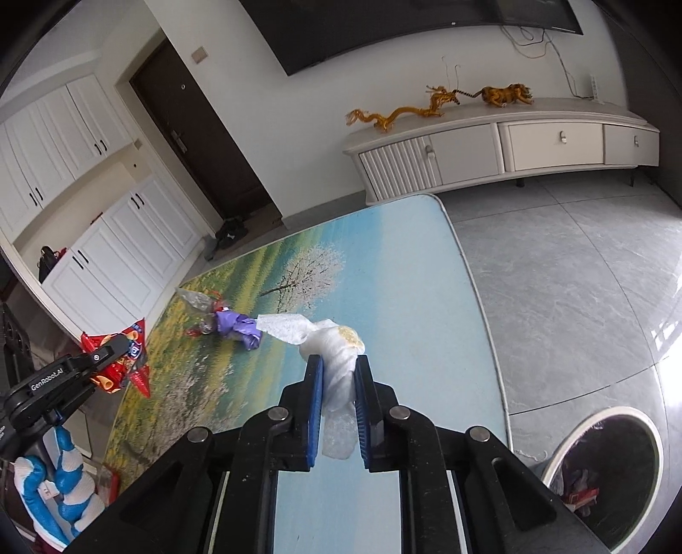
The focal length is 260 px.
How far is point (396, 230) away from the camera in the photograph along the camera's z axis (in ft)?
1.02

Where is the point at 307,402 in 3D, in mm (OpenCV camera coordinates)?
(-10, 37, 86)

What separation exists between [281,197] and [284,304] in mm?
1327

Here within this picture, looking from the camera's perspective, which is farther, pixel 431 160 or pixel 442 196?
pixel 442 196

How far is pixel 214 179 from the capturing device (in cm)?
204.4

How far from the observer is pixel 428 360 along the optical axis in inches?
7.35

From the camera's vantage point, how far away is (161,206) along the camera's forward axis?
1805 mm

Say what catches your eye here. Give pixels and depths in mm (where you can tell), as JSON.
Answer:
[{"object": "red wrapper", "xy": [128, 362], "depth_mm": 177}, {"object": "round bin", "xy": [610, 460]}, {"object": "purple wrapper", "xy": [239, 328], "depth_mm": 265}, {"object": "white TV cabinet", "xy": [512, 145], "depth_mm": 746}, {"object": "white crumpled tissue", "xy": [337, 345], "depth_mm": 124}]

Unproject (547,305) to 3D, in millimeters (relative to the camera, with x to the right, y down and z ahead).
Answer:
(608, 25, 580)

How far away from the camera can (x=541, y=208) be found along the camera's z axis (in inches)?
32.07

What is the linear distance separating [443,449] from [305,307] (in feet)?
0.78

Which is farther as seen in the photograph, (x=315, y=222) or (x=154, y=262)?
(x=154, y=262)

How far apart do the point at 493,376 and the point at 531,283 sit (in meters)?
0.71

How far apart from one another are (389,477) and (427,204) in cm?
31.4

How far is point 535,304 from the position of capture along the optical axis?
60.4cm

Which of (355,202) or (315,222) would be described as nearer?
(355,202)

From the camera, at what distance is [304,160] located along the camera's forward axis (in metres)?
1.25

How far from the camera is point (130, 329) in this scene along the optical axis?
0.19 meters
